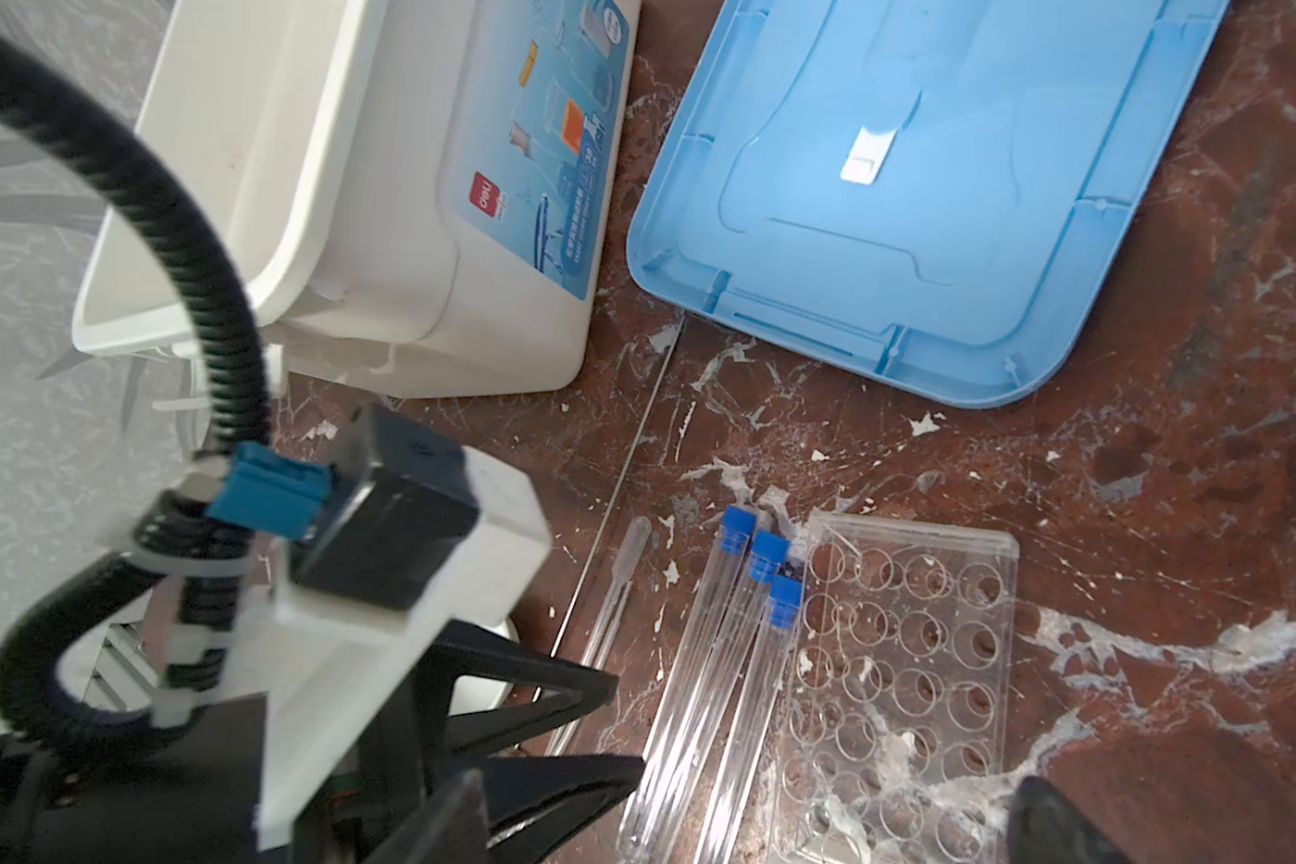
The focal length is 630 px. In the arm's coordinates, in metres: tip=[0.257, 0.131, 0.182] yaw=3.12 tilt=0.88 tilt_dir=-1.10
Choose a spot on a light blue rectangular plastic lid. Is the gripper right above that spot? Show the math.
Light blue rectangular plastic lid: pixel (1004, 33)
Where the gripper would land: (957, 701)
Offset right in the picture: about 0.051 m
Offset up in the picture: about 0.272 m
Picture right, in the arm's axes = (cos(yaw), sin(yaw)) = (cos(3.12), sin(3.12)) = (-1.000, 0.022)
Picture up, in the arm's axes = (-sin(yaw), cos(yaw)) = (-0.022, -1.000)
Move = offset right * picture right + offset up * picture up = 0.051 * (-1.000, 0.022) + 0.272 * (-0.022, -1.000) = (-0.057, -0.271) m
Goal = tip + move = (0.257, 0.131) + (-0.057, -0.271) = (0.200, -0.140) m
Distance to move = sqrt((-0.057)^2 + (-0.271)^2) = 0.277 m
Lined up (within 0.02 m)? 0.277 >= 0.02, so no
